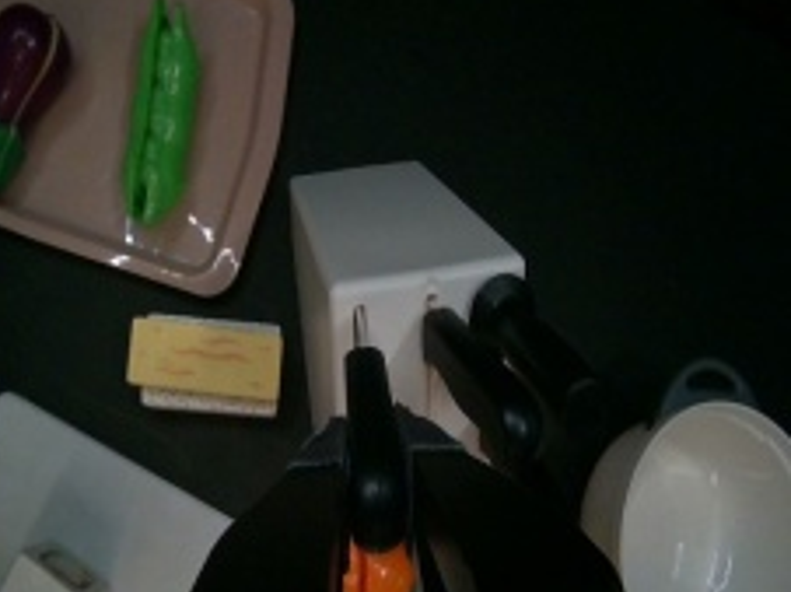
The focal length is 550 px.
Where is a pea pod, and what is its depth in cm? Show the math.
Position in the image: (155, 173)
Edges: (136, 108), (195, 117)
Size in pixels = √((195 − 136)² + (117 − 108)²) = 60 px
Physical size ≈ 3.0 cm
Depth = focal length × physical size / size in pixels = 550 × 3.0 / 60 = 27.5 cm
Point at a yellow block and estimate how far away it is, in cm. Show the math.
Position in the image: (166, 355)
Edges: (129, 350), (279, 365)
Size in pixels = √((279 − 129)² + (365 − 350)²) = 151 px
Physical size ≈ 7.7 cm
Depth = focal length × physical size / size in pixels = 550 × 7.7 / 151 = 28.0 cm
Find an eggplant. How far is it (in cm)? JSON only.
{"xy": [26, 54], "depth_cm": 28.0}
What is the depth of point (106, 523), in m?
0.298
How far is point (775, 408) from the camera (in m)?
0.335
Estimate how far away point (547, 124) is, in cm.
34.1
